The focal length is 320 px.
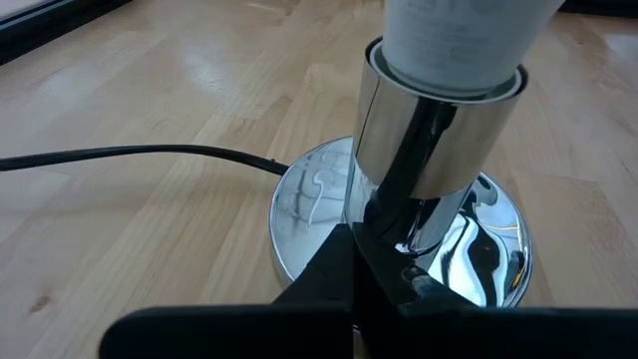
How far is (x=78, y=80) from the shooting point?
21.7 centimetres

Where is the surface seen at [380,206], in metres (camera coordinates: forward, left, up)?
(0.092, -0.017, -0.007)

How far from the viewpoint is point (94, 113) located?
193mm

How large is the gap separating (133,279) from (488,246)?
0.440 feet

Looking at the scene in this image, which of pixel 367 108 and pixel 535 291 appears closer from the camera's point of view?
pixel 367 108

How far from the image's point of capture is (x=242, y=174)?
163 millimetres

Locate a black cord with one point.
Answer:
(132, 151)

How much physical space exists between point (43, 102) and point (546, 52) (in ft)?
1.26

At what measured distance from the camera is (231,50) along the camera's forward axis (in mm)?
257

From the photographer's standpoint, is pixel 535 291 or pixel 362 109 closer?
pixel 362 109

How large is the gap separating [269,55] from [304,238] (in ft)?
0.60

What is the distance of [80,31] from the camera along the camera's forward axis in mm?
269

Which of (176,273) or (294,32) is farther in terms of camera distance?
(294,32)

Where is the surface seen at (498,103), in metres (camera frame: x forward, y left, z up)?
(0.067, -0.037, 0.017)

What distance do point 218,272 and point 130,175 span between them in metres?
0.07

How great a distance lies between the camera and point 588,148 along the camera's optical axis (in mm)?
188

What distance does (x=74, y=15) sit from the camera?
0.909ft

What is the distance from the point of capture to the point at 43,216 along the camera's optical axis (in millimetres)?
140
